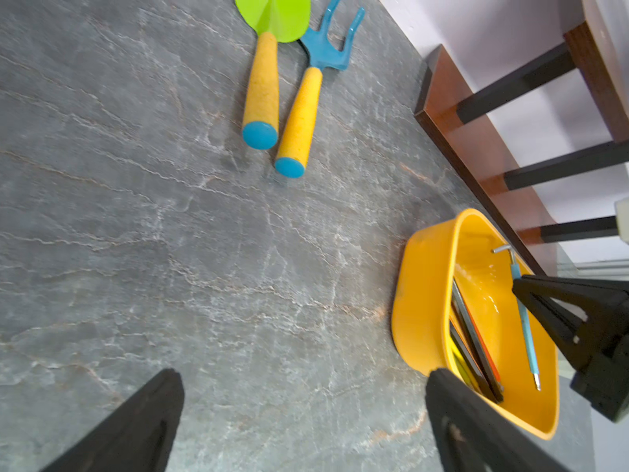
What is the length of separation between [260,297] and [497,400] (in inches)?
13.44

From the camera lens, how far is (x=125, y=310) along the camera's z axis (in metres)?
0.14

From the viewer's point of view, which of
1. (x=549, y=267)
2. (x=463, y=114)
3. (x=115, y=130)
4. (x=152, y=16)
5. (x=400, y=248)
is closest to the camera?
(x=115, y=130)

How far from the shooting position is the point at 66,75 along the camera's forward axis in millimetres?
144

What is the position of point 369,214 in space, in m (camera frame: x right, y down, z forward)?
(0.056, -0.021, 0.280)

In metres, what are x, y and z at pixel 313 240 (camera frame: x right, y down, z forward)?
(-0.001, 0.004, 0.232)

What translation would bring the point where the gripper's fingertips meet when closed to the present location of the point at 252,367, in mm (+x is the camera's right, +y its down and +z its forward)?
(-38, 36, 88)

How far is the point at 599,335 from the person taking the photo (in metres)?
0.20

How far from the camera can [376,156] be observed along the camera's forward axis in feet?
0.99

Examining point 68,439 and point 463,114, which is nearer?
point 68,439

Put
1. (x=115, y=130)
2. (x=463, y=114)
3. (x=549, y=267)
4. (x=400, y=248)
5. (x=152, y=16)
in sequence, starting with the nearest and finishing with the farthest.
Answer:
(x=115, y=130), (x=152, y=16), (x=400, y=248), (x=463, y=114), (x=549, y=267)

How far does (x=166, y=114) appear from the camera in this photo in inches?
6.82

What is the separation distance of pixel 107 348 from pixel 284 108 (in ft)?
0.68

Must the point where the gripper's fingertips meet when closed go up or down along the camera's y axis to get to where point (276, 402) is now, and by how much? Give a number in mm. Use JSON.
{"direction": "down", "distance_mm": 63}

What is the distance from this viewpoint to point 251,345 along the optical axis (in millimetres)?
185

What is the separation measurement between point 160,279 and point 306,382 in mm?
130

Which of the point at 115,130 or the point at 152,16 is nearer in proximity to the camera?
the point at 115,130

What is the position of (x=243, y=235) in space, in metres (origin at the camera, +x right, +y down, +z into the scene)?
(-0.053, -0.001, 0.194)

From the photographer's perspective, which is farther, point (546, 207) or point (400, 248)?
point (546, 207)

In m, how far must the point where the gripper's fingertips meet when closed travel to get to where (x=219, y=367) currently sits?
0.10

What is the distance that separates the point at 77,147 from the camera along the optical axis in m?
0.14

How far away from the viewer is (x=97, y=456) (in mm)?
59

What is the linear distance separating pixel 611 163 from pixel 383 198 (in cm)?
34.1

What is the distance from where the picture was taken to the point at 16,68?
0.13 m

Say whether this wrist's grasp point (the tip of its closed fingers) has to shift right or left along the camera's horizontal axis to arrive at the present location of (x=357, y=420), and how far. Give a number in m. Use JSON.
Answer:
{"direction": "right", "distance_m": 0.042}

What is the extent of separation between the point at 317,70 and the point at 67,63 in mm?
181

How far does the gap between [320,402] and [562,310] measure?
210mm
